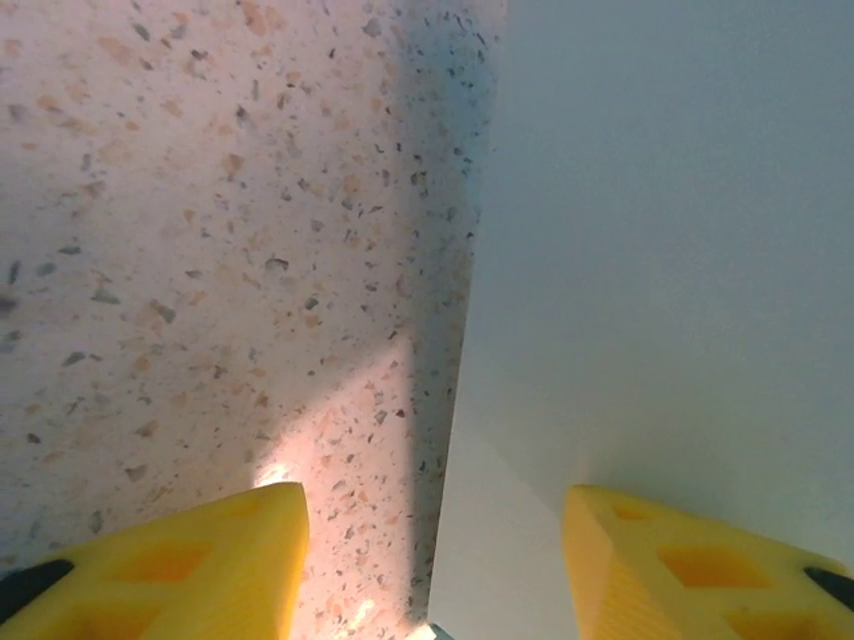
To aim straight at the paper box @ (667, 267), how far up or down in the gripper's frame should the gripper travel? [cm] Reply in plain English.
Offset is 4.5 cm up.

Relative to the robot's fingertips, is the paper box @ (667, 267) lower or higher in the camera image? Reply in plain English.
The paper box @ (667, 267) is higher in the camera image.

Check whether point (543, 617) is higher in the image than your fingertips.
No.

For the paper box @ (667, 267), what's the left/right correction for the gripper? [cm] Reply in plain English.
Close to 3.5 cm right.

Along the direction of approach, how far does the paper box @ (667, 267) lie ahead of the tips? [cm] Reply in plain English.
It's 0.6 cm.

